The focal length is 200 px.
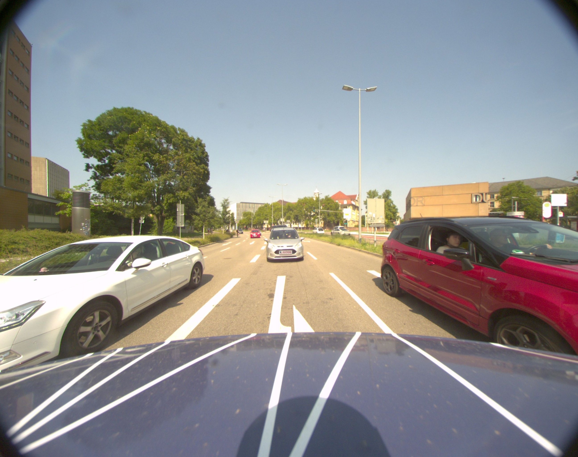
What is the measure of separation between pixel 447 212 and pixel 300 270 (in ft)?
105

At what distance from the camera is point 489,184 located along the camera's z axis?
2776 cm

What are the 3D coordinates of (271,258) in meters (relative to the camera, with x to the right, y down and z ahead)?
(-0.79, 1.17, 8.77)

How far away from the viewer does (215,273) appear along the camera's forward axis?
25.5 feet

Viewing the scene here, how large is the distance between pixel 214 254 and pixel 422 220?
34445 millimetres

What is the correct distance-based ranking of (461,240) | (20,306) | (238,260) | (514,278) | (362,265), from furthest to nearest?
(238,260) > (362,265) > (461,240) > (20,306) > (514,278)

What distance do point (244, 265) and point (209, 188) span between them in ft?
89.6

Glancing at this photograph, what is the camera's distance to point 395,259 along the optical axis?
4.06 m

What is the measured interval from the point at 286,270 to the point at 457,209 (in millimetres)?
32679

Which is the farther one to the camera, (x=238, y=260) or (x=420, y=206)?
(x=420, y=206)

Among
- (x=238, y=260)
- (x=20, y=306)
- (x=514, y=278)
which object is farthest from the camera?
(x=238, y=260)

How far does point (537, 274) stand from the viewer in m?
2.08

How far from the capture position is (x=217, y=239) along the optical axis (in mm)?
26781

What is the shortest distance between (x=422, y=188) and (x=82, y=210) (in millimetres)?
39243

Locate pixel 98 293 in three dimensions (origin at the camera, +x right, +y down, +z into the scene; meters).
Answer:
(-2.60, 0.85, 2.75)

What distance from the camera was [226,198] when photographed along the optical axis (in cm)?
3451

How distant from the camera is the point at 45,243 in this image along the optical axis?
1211 centimetres

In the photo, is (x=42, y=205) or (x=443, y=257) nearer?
(x=443, y=257)

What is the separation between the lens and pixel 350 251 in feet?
43.3

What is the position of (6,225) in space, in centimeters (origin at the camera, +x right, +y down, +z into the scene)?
(-2368, -48, 1696)

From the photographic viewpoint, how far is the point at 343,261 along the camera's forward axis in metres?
9.56

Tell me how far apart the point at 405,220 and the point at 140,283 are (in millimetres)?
50585

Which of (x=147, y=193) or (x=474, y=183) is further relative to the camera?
(x=474, y=183)
